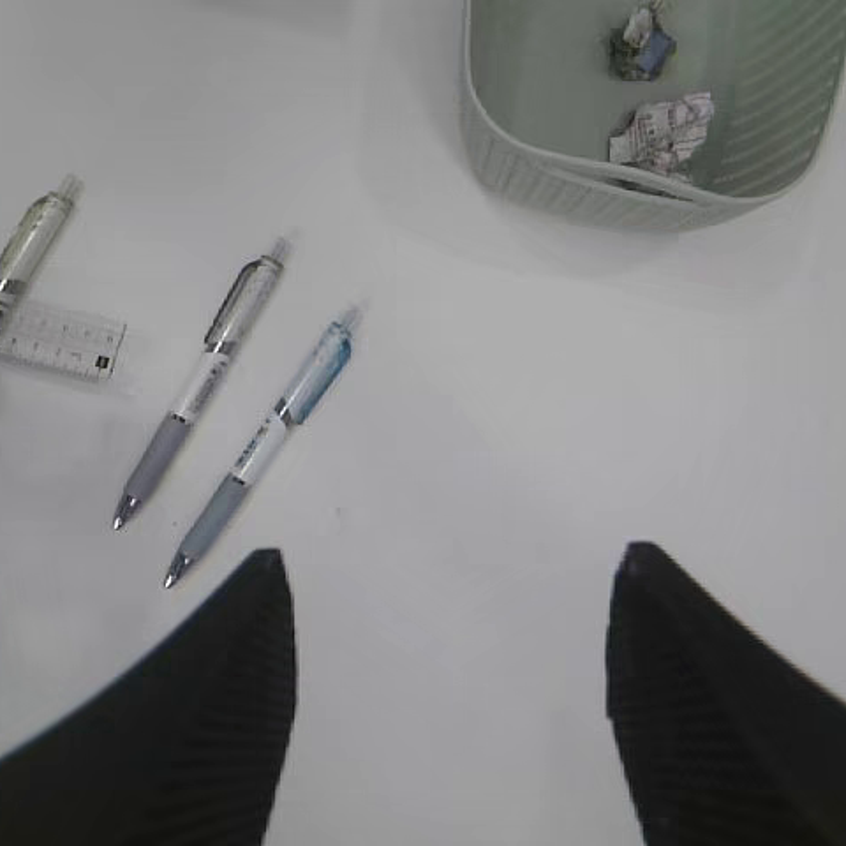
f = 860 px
> What's the straight-line gap from fingertip to the basket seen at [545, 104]?
(A) 20cm
(B) 36cm
(B) 36cm
